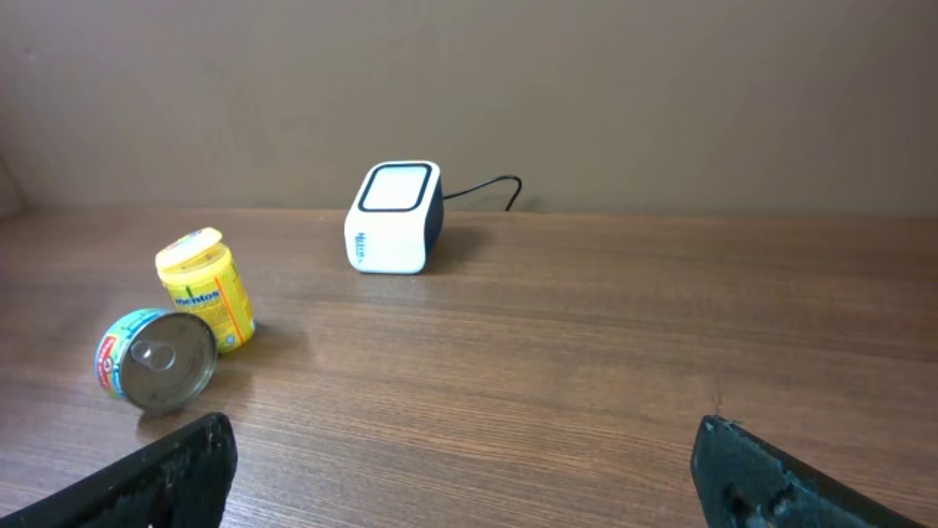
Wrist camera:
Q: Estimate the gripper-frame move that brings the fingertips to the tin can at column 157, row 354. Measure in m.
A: left 0.223 metres; down 0.130 metres; forward 0.208 metres
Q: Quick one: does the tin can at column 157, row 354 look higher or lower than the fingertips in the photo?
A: higher
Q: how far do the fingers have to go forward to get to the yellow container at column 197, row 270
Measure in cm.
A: 27.1 centimetres
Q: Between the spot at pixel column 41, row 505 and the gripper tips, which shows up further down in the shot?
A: the spot at pixel column 41, row 505
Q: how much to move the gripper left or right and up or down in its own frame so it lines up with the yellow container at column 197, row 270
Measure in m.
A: left 0.218 metres; down 0.093 metres
